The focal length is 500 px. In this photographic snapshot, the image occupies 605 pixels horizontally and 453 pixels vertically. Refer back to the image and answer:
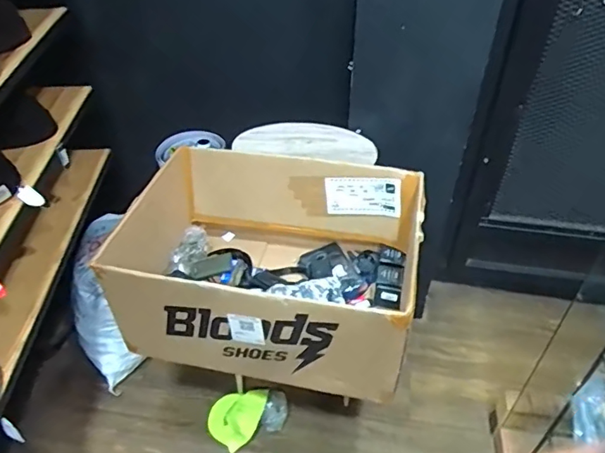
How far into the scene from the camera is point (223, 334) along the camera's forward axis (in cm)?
113.8

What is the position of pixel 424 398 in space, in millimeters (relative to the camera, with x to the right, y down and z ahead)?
(401, 565, 1652)

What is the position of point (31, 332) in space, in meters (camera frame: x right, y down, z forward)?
(-0.622, 0.243, 1.157)

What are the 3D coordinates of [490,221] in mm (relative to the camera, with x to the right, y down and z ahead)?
(634, -18, 1703)

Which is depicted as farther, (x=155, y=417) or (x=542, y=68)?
(x=155, y=417)

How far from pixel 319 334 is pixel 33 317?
67.5 centimetres

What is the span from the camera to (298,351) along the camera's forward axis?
1117 mm

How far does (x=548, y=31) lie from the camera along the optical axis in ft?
4.205

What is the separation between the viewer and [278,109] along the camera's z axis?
1.928m

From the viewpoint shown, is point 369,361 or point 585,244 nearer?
point 369,361

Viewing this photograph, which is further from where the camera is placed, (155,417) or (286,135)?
(155,417)

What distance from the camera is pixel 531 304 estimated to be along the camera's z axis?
183.6 centimetres

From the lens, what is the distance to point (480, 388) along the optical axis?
1.713 metres

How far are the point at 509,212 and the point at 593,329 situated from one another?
1.543ft

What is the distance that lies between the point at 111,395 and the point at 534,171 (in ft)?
5.037

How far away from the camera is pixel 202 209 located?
156.7 centimetres

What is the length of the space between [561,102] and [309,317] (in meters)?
0.955

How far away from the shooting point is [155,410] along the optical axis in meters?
1.636

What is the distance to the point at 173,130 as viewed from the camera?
5.530 ft

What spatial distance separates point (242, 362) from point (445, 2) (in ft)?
3.128

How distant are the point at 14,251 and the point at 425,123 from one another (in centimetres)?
112.2

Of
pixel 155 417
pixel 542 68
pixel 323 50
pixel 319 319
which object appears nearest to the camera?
pixel 319 319

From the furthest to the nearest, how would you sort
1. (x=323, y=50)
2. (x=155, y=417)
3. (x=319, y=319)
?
(x=323, y=50)
(x=155, y=417)
(x=319, y=319)
